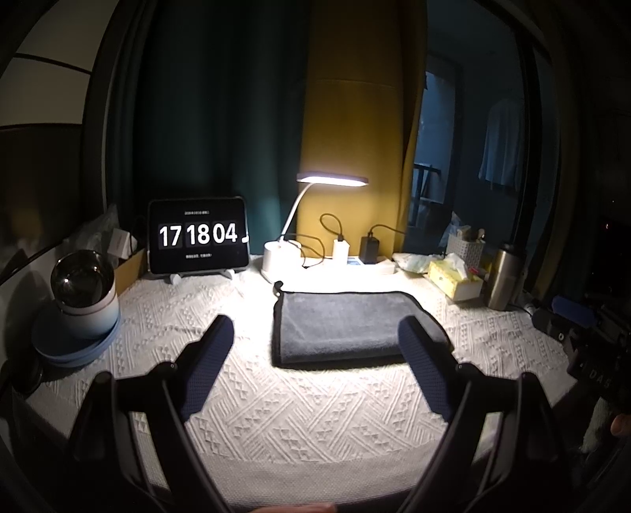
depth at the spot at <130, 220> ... 502 millimetres.
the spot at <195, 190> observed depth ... 556 millimetres.
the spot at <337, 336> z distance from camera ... 380 millimetres.
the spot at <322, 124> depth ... 528 millimetres.
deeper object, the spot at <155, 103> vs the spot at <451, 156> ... The spot at <451, 156>.
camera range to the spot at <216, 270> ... 542 millimetres.
